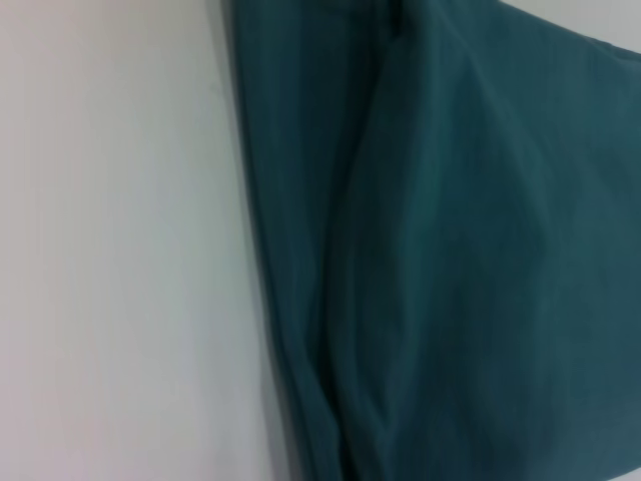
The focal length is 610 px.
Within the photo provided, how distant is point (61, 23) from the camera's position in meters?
0.173

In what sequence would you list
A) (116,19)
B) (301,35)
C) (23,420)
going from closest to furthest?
1. (23,420)
2. (116,19)
3. (301,35)

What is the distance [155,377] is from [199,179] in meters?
0.061

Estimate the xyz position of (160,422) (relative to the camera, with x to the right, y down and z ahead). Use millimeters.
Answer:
(-43, 50, 172)

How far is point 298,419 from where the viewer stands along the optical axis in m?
0.195

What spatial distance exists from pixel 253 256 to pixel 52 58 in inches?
3.18

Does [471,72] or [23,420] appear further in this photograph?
[471,72]

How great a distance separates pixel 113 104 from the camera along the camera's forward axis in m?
0.178

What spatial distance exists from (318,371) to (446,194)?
0.257 feet

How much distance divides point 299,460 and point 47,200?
10.8 centimetres

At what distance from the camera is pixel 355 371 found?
200mm

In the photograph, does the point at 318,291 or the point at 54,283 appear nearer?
the point at 54,283

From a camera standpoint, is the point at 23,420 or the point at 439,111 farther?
the point at 439,111

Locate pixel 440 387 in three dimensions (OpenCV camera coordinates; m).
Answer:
(0.044, 0.050, 0.213)

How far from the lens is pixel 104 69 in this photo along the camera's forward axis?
7.02 inches

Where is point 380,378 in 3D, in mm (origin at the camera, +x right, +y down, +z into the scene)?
(22, 44, 201)

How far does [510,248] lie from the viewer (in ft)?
0.747

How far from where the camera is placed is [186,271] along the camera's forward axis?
0.596 feet

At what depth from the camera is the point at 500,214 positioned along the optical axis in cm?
22.9

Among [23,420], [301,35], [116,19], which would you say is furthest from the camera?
[301,35]

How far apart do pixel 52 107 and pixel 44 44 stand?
1.8cm

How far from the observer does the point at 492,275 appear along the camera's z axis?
22.3cm

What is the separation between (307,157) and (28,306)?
3.91 inches
